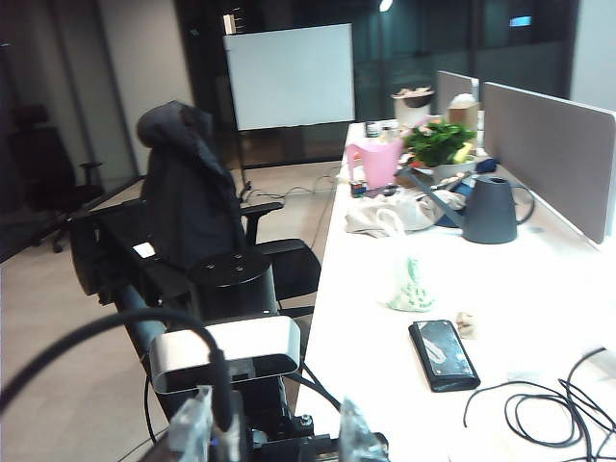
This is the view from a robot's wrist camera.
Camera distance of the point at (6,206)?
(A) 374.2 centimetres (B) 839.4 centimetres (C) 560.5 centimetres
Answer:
(A) 374.2 centimetres
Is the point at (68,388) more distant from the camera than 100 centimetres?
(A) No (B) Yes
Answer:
(B) Yes
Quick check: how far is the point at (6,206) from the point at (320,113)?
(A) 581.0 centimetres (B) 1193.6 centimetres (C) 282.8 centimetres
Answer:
(C) 282.8 centimetres
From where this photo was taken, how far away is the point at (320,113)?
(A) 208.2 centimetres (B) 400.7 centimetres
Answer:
(B) 400.7 centimetres
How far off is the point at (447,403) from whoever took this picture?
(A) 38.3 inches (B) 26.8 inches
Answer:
(B) 26.8 inches
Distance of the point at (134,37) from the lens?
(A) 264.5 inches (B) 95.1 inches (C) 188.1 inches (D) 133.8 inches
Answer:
(C) 188.1 inches
